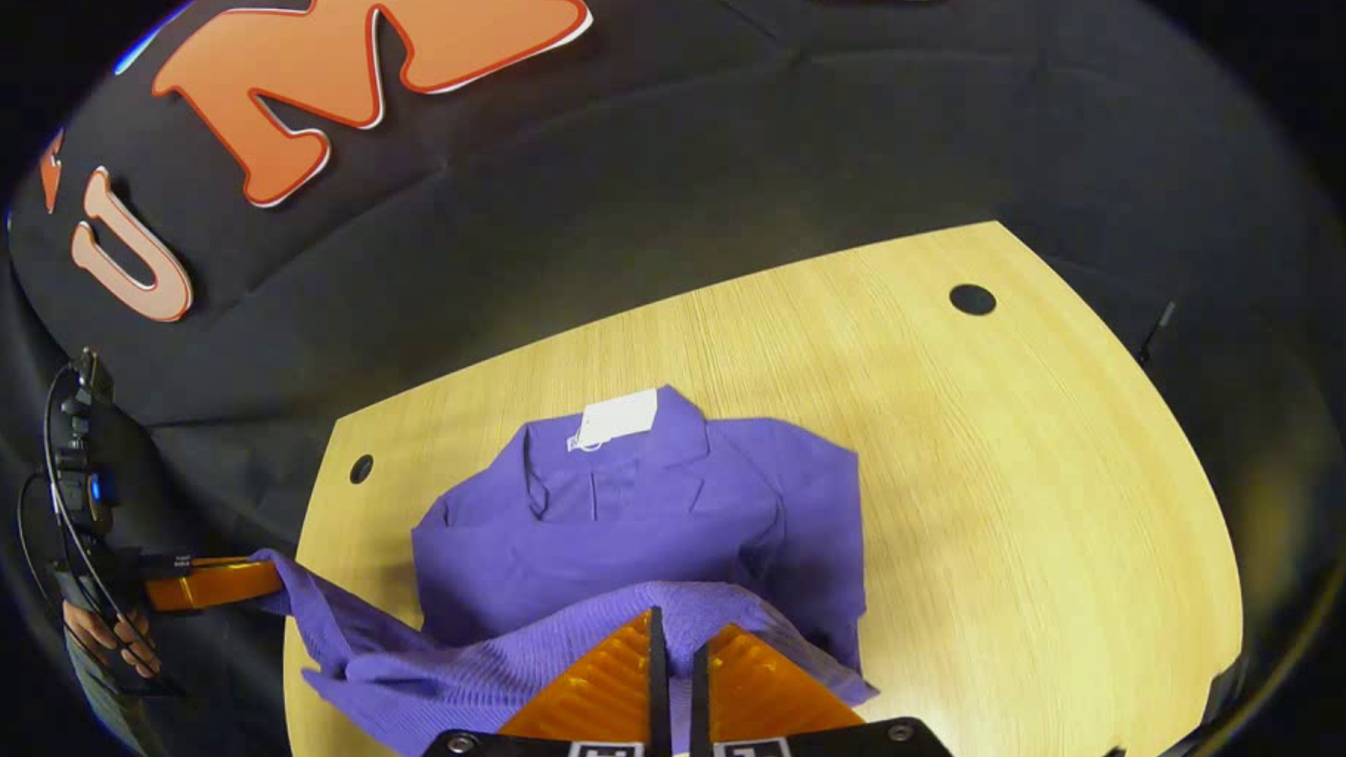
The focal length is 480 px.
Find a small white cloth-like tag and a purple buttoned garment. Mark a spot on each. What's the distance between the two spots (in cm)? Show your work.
Small white cloth-like tag: at (622, 415), depth ~ 48.4 cm
Purple buttoned garment: at (694, 523), depth ~ 38.7 cm
Gap across the image ~ 12.3 cm
Depth gap = 48.4 - 38.7 = 9.7 cm
Distance = sqrt(gap across the image**2 + depth gap**2) = sqrt(12.3**2 + 9.7**2) = 15.7 cm
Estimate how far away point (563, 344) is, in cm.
61.5
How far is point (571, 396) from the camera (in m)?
0.546
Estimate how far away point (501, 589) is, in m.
0.386
